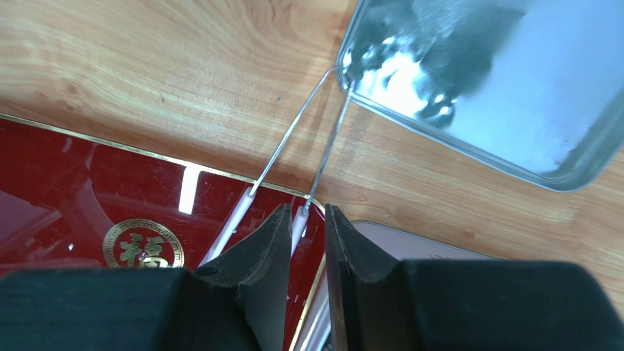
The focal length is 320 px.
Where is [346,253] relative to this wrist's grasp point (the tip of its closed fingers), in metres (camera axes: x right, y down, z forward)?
(0.011, 0.004, -0.064)

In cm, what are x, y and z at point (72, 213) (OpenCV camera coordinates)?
(-15.7, 2.6, 20.8)

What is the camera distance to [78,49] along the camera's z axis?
0.583ft

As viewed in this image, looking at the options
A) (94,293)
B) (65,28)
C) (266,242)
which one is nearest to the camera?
(94,293)

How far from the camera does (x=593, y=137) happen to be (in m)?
0.202

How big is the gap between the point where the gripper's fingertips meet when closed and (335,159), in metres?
0.063

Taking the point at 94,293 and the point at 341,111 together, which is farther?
the point at 341,111

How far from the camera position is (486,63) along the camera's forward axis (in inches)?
7.33

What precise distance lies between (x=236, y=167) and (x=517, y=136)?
0.183m

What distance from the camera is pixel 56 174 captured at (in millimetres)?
199

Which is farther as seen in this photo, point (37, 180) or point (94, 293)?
point (37, 180)

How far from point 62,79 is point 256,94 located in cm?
11.4

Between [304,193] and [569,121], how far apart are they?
0.177 meters

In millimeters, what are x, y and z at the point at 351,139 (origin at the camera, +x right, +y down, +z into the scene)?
(28, -22, 200)

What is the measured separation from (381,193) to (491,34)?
0.377 ft

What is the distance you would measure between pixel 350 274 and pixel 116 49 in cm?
18.8

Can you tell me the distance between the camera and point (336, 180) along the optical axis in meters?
0.209

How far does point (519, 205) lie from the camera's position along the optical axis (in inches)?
8.63

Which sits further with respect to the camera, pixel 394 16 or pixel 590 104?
pixel 590 104

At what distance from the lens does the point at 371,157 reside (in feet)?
0.669

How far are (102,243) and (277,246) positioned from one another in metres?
0.183

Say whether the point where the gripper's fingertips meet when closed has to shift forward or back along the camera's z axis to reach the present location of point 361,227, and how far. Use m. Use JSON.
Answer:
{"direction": "forward", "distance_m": 0.066}

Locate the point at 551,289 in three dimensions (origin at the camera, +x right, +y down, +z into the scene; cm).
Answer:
(2.5, 1.2, 3.2)

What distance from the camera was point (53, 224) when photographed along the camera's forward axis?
21.0cm

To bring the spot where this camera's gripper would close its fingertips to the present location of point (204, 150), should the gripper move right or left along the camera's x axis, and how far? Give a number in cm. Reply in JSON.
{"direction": "left", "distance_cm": 6.5}

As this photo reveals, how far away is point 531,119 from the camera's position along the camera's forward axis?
19.8 centimetres

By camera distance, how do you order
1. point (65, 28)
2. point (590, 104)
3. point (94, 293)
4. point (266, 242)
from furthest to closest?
1. point (590, 104)
2. point (65, 28)
3. point (266, 242)
4. point (94, 293)
